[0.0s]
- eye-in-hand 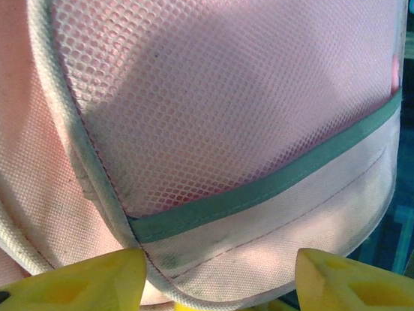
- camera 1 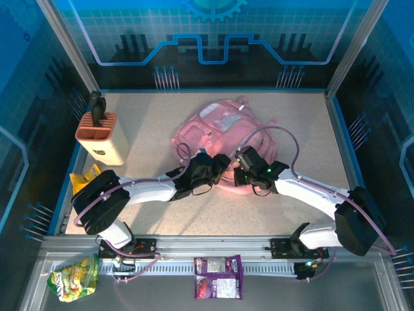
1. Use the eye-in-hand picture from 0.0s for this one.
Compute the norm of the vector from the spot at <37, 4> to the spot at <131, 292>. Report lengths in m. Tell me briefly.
Close to 0.077 m.
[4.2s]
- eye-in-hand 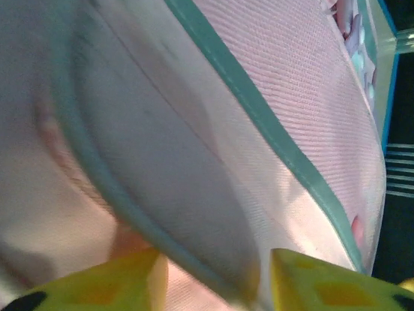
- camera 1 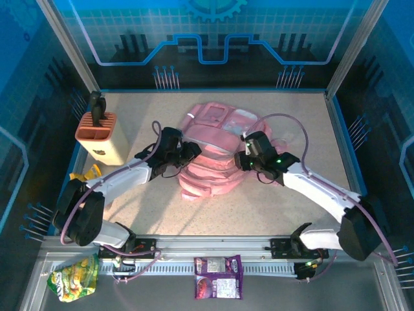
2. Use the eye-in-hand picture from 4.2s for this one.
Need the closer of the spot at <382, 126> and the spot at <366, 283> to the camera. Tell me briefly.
Should be the spot at <366, 283>.
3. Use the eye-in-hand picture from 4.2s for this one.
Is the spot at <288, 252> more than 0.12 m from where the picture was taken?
no
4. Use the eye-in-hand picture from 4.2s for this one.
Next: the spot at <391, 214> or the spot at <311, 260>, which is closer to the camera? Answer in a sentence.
That would be the spot at <311, 260>.
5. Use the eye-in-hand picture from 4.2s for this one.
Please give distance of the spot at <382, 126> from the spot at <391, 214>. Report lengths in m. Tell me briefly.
approx 0.200 m
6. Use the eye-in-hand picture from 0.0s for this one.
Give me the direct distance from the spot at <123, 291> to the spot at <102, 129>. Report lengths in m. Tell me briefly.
About 0.043 m.
